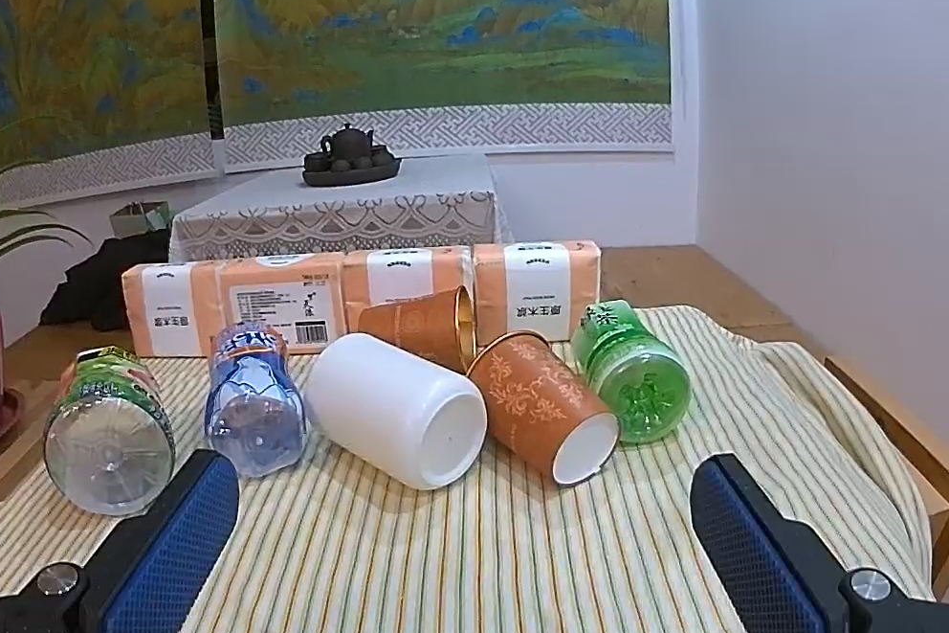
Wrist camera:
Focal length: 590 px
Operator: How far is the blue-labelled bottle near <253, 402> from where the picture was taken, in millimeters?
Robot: It's about 332 mm away.
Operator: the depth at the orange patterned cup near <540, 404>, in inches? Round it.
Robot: Approximately 13 in.
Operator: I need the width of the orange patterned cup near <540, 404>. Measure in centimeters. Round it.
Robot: 6 cm, roughly.
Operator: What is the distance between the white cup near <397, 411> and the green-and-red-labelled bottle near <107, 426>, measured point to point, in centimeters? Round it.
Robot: Estimated: 17 cm.
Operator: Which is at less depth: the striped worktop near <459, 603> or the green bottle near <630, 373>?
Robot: Closer: the striped worktop
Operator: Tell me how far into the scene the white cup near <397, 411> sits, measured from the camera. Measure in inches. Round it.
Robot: 12 in, roughly.
